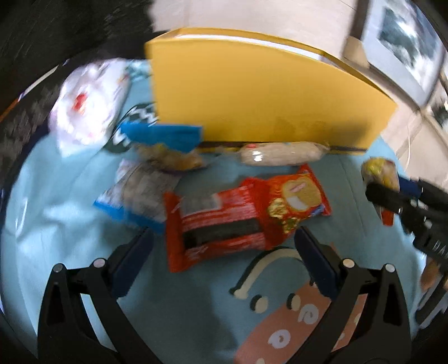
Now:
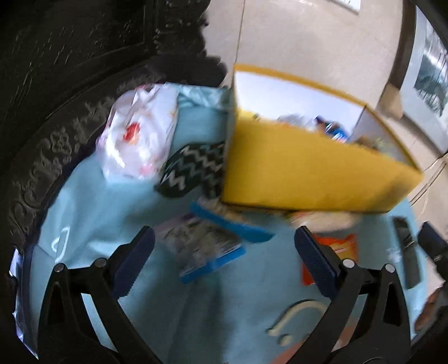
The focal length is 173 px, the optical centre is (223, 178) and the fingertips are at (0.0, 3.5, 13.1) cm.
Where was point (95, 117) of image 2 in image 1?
[52, 98]
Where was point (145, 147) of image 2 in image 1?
[92, 112]
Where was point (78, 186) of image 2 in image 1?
[35, 162]
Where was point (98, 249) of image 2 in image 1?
[51, 214]
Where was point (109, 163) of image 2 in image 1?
[62, 135]
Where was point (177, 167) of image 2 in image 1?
[123, 125]
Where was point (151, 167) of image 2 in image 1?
[99, 128]
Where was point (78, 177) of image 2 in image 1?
[35, 155]
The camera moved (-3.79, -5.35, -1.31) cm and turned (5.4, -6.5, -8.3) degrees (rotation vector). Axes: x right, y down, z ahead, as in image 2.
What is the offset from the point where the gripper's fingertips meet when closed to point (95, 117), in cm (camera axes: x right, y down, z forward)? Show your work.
Same point in image 1: (52, 98)
Lens distortion: too large to triangulate
Depth ~ 19.6 cm
Right of the camera ~ -19.4 cm
Down from the camera ~ -9.2 cm
Offset = (right, down, depth) - fingertips = (-19.4, -9.2, 19.6) - (0.0, 3.5, 13.1) = (-19.4, -12.7, 6.5) cm
Between the fingers? no
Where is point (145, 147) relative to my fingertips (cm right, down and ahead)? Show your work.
Same point in image 1: (92, 112)
Lens distortion: too large to triangulate
Depth ~ 21.0 cm
Right of the camera ~ -10.4 cm
Down from the camera ~ -4.0 cm
Offset = (right, down, depth) - fingertips = (-10.4, -4.0, 21.0) - (0.0, 3.5, 13.1) = (-10.4, -7.5, 7.9) cm
Between the fingers? no
